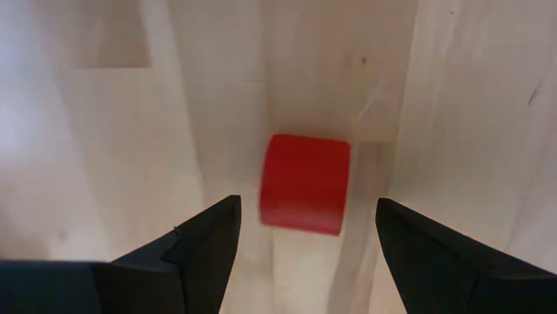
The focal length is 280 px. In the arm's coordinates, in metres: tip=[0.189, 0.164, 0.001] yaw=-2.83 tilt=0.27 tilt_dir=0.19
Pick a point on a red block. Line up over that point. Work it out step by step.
Red block: at (304, 182)
Where the gripper would land: (307, 208)
Gap right in the picture ≈ 0.000 m
Gap up in the picture ≈ 0.014 m
Picture right, in the arm's axes = (cos(yaw), sin(yaw)) = (cos(-2.83), sin(-2.83)) = (-0.952, -0.307)
Picture up, in the arm's axes = (-sin(yaw), cos(yaw)) = (0.307, -0.952)
Move = gap right × picture right + gap up × picture up = 0.000 × (-0.952, -0.307) + 0.014 × (0.307, -0.952) = (0.004, -0.013) m
New position = tip + move = (0.189, 0.164) + (0.004, -0.013) = (0.193, 0.151) m
Distance to move = √(0.004² + (-0.013)²) = 0.014 m
Lined up to begin with (within 0.02 m)? 0.014 < 0.02, so yes
